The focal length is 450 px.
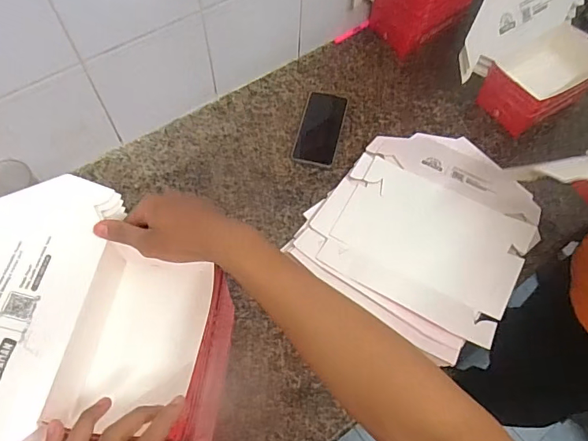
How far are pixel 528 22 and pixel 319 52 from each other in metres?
0.397

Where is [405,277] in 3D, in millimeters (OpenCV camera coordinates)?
(180, 91, 721)

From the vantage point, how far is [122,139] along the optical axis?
31.88 inches

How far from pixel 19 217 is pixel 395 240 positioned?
1.762 ft

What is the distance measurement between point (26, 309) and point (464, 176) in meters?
0.677

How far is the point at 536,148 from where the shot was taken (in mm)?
858

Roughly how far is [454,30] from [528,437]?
1.246 m

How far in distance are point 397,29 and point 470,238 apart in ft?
1.514

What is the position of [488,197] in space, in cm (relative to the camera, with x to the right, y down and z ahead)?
(33.2, -3.9, 76.4)

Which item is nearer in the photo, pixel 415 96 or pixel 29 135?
pixel 29 135

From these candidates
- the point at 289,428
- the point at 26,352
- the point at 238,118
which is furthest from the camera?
the point at 238,118

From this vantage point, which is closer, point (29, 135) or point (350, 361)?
point (350, 361)

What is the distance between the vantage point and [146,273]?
1.668 ft

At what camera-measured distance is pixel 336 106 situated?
865mm

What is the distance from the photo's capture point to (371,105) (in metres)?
0.892

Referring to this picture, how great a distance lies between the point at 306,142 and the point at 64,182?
0.468 m

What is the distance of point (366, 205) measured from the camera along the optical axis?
760 millimetres

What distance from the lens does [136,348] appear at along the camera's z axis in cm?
46.6

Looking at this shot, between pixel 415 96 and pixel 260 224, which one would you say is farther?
pixel 415 96

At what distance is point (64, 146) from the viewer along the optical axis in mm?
732

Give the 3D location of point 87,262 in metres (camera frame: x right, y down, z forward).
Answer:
(-0.205, 0.042, 0.445)

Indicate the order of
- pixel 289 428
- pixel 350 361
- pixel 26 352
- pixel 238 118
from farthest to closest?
pixel 238 118, pixel 289 428, pixel 26 352, pixel 350 361

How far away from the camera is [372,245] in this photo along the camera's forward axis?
2.434ft
